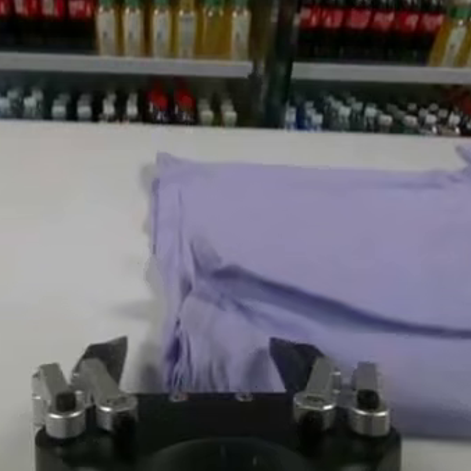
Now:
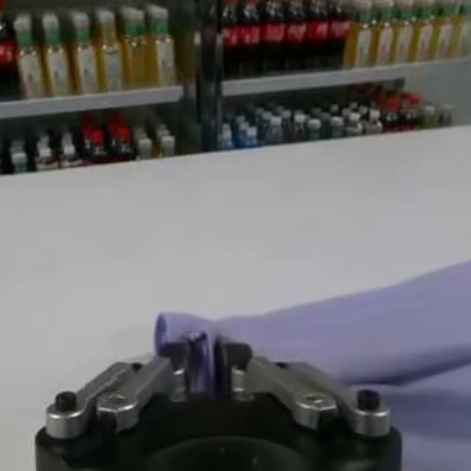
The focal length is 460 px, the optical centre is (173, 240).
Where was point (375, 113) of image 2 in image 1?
[455, 118]
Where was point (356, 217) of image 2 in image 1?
[367, 210]
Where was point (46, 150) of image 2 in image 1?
[110, 108]
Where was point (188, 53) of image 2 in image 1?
[264, 31]
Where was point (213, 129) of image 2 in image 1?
[277, 111]
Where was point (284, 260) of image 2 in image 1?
[279, 237]
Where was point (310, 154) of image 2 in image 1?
[346, 145]
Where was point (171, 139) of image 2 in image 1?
[234, 115]
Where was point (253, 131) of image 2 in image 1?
[319, 118]
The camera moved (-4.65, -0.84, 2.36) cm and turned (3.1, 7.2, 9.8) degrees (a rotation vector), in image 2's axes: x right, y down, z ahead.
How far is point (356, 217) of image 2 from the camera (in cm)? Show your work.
Match in image 1: (367, 210)
Lens distortion: small
Without the rotation = (367, 210) rotated by (-3.1, -7.2, -9.8) degrees = (296, 209)
Parallax in x = 296 - 356 = -60 px
Pixels from centre = 296 - 173 = 123 px
Depth = (focal length · move right - pixels from centre · move ahead) / parallax = (460 · (-4.65) - 123 · 2.36) / (-60) = (-2139 - 290.28) / (-60) = -2429.28 / (-60) = 40.5 cm
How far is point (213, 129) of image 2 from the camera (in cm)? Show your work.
Match in image 1: (277, 111)
Lens distortion: small
Without the rotation = (277, 111) rotated by (-3.1, -7.2, -9.8) degrees = (196, 129)
Parallax in x = 196 - 213 = -17 px
Pixels from centre = 196 - 173 = 23 px
Depth = (focal length · move right - pixels from centre · move ahead) / parallax = (460 · (-4.65) - 23 · 2.36) / (-17) = (-2139 - 54.28) / (-17) = -2193.28 / (-17) = 129.0 cm
